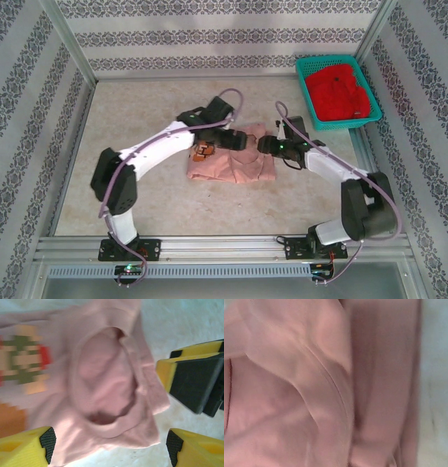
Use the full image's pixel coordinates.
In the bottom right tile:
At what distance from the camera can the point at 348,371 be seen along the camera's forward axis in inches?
5.60

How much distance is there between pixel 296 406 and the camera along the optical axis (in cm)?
15.1

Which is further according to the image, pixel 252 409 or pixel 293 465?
pixel 252 409

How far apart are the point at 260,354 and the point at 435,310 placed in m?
0.12

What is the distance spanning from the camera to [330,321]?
0.396 feet

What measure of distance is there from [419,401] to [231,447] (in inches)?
5.51

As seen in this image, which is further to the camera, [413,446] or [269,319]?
[413,446]

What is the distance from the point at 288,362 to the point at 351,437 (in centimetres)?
6.3

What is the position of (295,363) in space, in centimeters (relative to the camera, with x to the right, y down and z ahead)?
(-2.4, -1.1, 12.7)

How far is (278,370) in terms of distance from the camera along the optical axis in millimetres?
122

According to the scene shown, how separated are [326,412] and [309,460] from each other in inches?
1.35

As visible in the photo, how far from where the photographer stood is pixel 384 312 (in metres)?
0.17

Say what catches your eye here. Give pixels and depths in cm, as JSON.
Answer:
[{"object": "t-shirt", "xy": [298, 404], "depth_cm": 15.1}]

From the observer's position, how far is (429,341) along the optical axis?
0.509 feet

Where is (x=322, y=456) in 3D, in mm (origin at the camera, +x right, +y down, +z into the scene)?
(-9, 48, 139)

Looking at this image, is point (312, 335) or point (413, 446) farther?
point (413, 446)

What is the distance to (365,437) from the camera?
14.9cm

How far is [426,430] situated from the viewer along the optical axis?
5.76 inches
